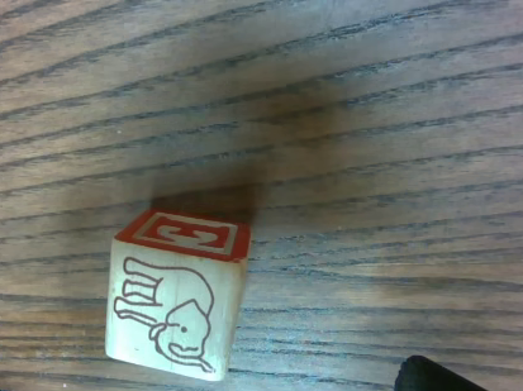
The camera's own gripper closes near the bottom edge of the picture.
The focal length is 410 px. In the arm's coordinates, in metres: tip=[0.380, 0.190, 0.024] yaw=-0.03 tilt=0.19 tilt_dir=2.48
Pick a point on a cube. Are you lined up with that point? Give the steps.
Cube: at (177, 270)
Spot straight below the gripper: (201, 374)
Gap right in the image ≈ -0.005 m
Gap up in the image ≈ 0.026 m
Image right, in the arm's axes = (cos(yaw), sin(yaw)) = (cos(-0.03), sin(-0.03)) = (1.000, -0.030)
Image up, in the arm's axes = (-sin(yaw), cos(yaw)) = (0.030, 1.000)
Move = gap right × image right + gap up × image up = -0.005 × (1.000, -0.030) + 0.026 × (0.030, 1.000) = (-0.004, 0.026) m
New position = tip + move = (0.380, 0.190) + (-0.004, 0.026) = (0.376, 0.216) m
Length of the move = √((-0.004)² + 0.026²) = 0.026 m
Lined up (within 0.02 m)? 0.026 ≥ 0.02, so no
